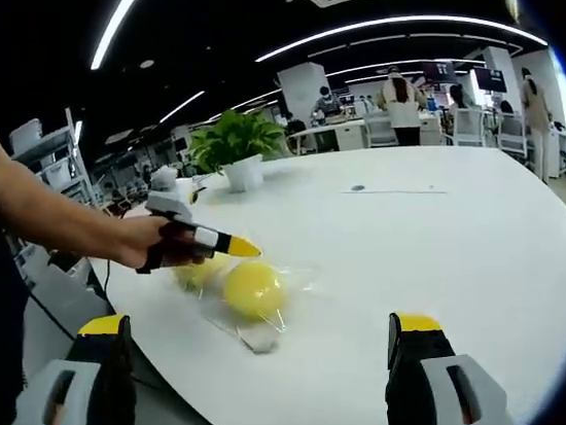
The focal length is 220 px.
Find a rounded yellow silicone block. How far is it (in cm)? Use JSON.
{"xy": [254, 292], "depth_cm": 26.5}
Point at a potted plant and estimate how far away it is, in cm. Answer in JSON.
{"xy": [232, 146], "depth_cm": 75.4}
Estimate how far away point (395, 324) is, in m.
0.081
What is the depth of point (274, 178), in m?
0.898
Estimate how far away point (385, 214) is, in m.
0.391
